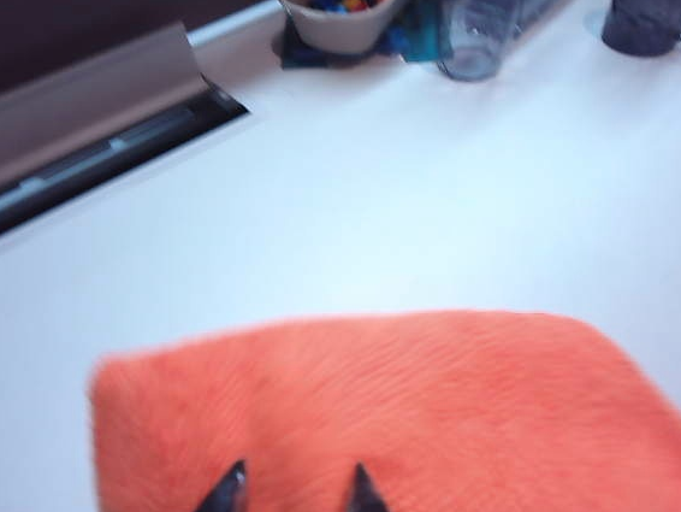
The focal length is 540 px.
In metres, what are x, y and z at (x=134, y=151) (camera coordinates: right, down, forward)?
(-0.179, -0.091, 0.483)

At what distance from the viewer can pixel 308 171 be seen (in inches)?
17.99

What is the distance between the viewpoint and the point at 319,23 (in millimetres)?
509

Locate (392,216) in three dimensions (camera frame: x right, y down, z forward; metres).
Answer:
(0.040, -0.031, 0.420)

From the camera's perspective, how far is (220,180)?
456 millimetres

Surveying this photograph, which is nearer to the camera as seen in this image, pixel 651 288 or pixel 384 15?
pixel 651 288

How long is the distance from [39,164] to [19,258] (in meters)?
0.11

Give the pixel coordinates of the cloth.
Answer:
[415,423]

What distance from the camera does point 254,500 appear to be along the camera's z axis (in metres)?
0.10

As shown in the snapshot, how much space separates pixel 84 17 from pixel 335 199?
27.8 cm

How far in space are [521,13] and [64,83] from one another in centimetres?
44.0

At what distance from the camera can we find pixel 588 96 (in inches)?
19.76

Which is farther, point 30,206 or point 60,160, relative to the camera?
point 60,160

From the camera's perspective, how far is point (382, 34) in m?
0.56

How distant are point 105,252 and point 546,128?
37.6 cm

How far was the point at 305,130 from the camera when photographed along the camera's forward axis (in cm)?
49.1

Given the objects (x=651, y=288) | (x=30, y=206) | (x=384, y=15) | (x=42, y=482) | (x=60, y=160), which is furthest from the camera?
(x=384, y=15)

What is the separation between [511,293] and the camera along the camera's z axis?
0.37 m
